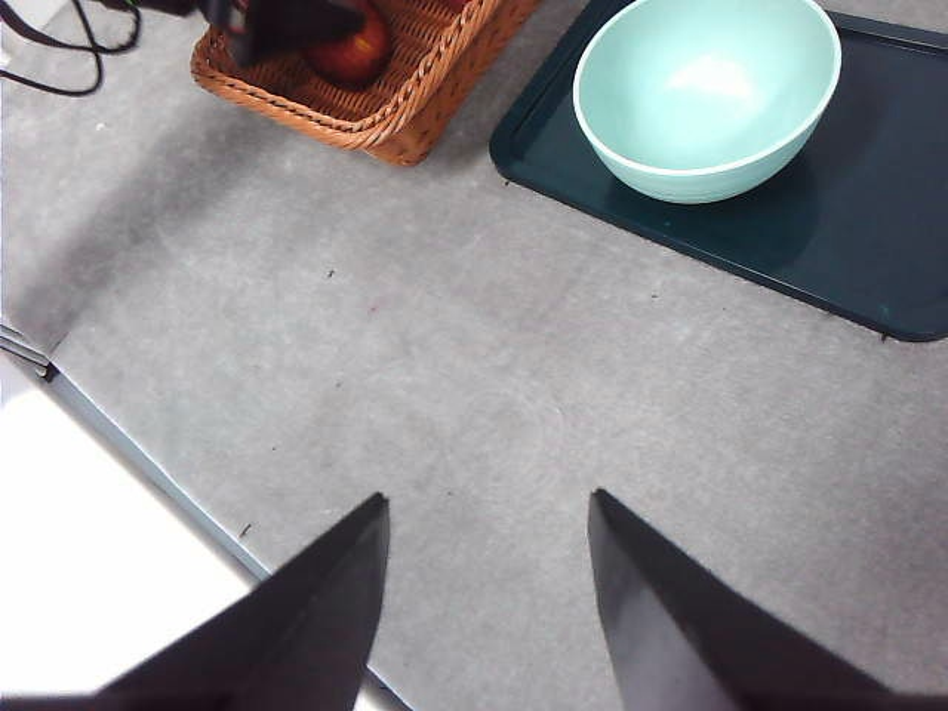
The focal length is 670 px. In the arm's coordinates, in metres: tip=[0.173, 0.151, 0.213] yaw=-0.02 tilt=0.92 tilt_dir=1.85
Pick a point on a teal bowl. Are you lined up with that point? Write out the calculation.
Teal bowl: at (707, 92)
Spot straight below the gripper: (645, 627)
Offset right in the image ≈ 0.064 m
Offset up in the image ≈ 0.268 m
Image right, in the arm's axes = (cos(yaw), sin(yaw)) = (cos(-0.02), sin(-0.02)) = (1.000, -0.020)
Image up, in the arm's axes = (-sin(yaw), cos(yaw)) = (0.020, 1.000)
Move = offset right × image right + offset up × image up = 0.064 × (1.000, -0.020) + 0.268 × (0.020, 1.000) = (0.069, 0.267) m
New position = tip + move = (0.173, 0.151) + (0.069, 0.267) = (0.242, 0.418) m
Distance to move = √(0.069² + 0.267²) = 0.276 m
Lined up (within 0.02 m)? 0.276 ≥ 0.02, so no
